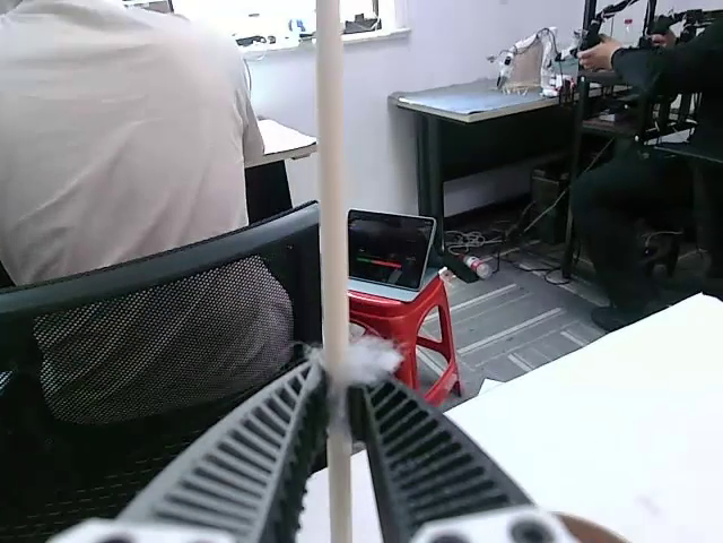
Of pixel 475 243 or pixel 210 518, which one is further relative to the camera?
pixel 475 243

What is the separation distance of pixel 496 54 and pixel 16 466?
240.1 cm

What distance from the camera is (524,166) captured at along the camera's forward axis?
2.698m

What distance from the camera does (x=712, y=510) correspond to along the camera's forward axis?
366 mm

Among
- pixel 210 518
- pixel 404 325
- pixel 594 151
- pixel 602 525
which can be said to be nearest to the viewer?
pixel 210 518

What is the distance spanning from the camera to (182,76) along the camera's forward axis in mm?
611

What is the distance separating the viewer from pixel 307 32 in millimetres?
1979

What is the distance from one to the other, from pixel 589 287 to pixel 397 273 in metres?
1.185

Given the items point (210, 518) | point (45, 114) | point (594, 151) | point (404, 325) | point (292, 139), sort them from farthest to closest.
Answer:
point (594, 151) → point (292, 139) → point (404, 325) → point (45, 114) → point (210, 518)

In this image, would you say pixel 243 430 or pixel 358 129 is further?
pixel 358 129

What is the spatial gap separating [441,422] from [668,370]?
1.633 feet

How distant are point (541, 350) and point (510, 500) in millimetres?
1845

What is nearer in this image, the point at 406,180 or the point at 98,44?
the point at 98,44

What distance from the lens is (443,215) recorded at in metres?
2.435

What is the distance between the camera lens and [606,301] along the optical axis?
2044mm

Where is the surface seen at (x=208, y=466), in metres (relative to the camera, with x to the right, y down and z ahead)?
(-0.027, 0.034, 0.090)

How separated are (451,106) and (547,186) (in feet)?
2.469

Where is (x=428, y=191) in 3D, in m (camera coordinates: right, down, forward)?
(0.306, -0.371, 2.342)

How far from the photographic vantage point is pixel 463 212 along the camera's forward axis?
2658 mm

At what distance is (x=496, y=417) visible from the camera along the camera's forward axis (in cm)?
47.2

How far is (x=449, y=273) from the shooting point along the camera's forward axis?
94.16 inches

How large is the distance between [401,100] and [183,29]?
1654 mm

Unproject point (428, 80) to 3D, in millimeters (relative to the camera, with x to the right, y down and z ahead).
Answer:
(295, -850, 2271)
